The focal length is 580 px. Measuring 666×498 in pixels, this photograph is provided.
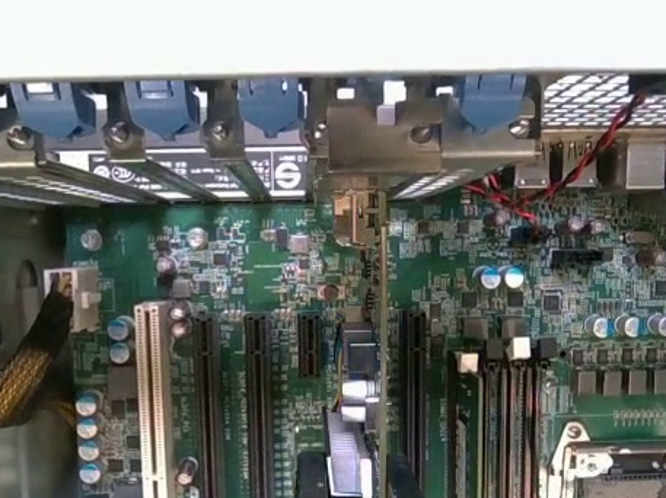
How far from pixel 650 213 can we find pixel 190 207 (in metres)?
0.181

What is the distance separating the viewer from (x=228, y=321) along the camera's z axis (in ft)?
0.742

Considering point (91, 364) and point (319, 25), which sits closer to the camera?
point (319, 25)

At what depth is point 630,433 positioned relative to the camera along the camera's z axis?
0.235 metres

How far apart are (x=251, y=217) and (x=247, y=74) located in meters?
0.152

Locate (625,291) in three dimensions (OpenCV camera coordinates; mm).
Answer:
(118, 18, 235)

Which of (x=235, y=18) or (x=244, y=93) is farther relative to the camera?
(x=244, y=93)

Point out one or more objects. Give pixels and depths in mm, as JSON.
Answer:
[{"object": "gpu", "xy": [365, 379], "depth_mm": 146}, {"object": "green motherboard", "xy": [267, 275], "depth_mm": 227}]

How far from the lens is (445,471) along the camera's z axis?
0.230m

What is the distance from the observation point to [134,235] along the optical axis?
224 mm

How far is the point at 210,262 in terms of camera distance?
226 millimetres

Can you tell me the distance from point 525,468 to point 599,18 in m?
0.197

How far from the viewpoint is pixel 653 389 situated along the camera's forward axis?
230mm

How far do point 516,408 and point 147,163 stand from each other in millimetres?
176

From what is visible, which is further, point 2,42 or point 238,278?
point 238,278

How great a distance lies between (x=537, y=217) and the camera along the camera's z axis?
0.231 meters

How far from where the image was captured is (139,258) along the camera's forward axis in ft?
0.736

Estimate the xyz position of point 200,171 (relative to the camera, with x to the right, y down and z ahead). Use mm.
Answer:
(-34, -20, 147)
